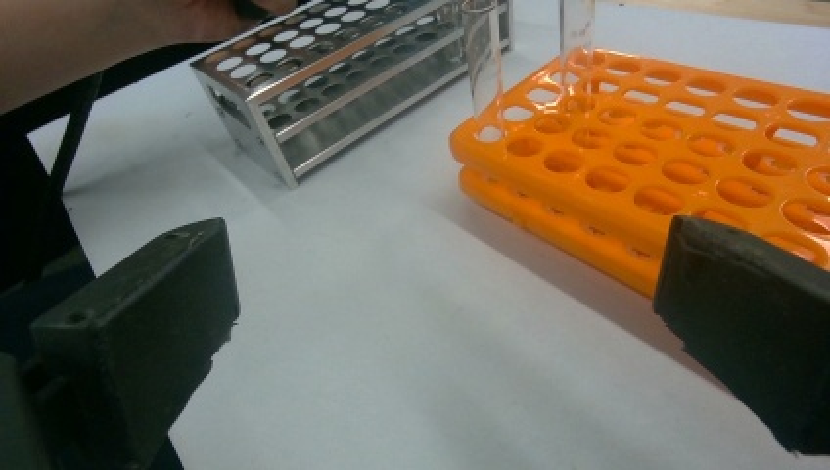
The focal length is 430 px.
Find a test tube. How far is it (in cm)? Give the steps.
Position in the image: (488, 112)
Endpoints: (468, 71), (499, 69)
Apparent size = √((499 − 468)² + (71 − 69)²) = 31 px
Real size ≈ 1.4 cm
Depth = focal length × real size ÷ apparent size = 430 × 1.4 ÷ 31 = 19.4 cm
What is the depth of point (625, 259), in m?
0.18
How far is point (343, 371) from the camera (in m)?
0.20
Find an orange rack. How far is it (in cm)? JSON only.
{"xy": [695, 141], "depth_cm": 19.3}
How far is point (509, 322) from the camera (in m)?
0.20
